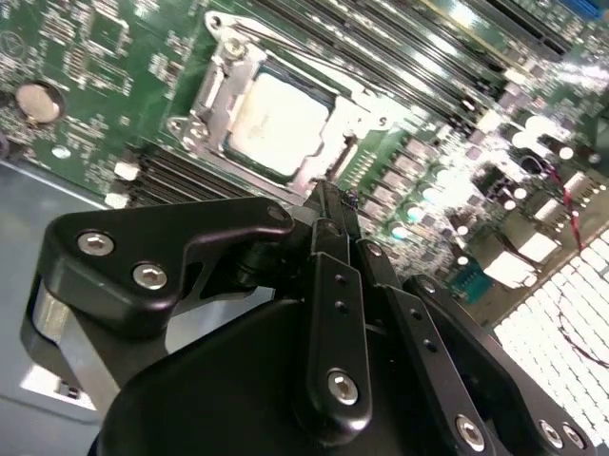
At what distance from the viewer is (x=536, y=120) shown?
0.612 feet

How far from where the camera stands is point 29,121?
0.641 feet

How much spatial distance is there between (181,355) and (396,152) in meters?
0.168

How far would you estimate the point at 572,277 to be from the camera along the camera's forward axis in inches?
7.41

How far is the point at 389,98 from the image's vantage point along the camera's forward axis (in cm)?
19.0

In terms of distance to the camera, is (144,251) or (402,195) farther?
(402,195)

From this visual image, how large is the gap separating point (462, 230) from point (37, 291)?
20.2 centimetres

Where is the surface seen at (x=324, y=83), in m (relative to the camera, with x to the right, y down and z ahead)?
(0.010, -0.071, 0.186)

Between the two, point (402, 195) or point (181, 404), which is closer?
point (181, 404)

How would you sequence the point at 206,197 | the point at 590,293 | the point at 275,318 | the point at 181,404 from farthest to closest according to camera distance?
1. the point at 206,197
2. the point at 590,293
3. the point at 275,318
4. the point at 181,404

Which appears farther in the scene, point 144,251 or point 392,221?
point 392,221

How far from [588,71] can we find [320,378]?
0.680 feet

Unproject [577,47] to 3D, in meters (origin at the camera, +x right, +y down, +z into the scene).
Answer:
(0.130, -0.084, 0.176)

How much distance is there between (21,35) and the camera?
18.0 cm

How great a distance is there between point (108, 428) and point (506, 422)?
0.269 feet

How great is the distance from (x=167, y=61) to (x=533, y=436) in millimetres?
200

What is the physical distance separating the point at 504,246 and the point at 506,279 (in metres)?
0.019

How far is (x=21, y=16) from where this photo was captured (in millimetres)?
176

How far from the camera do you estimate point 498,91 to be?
17.5 cm

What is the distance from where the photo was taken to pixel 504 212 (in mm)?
220

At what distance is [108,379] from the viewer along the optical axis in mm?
61

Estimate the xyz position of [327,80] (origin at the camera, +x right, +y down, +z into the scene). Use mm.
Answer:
(12, -72, 186)

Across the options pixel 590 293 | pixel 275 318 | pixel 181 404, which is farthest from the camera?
pixel 590 293
